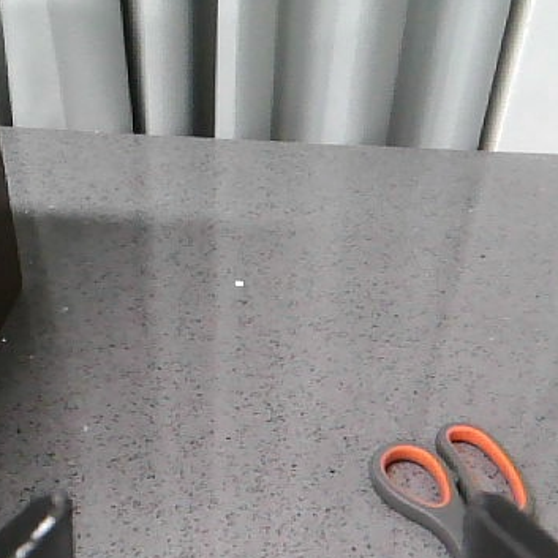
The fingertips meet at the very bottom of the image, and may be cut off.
Lateral offset, tool tip to the scissors at x=446, y=476?
With respect to the gripper tips, the lateral displacement of the scissors at x=446, y=476 is 3.5 inches to the right.
What depth would a depth sensor at the camera report for the scissors at x=446, y=476?
The range from the camera to the scissors at x=446, y=476 is 15.6 inches.
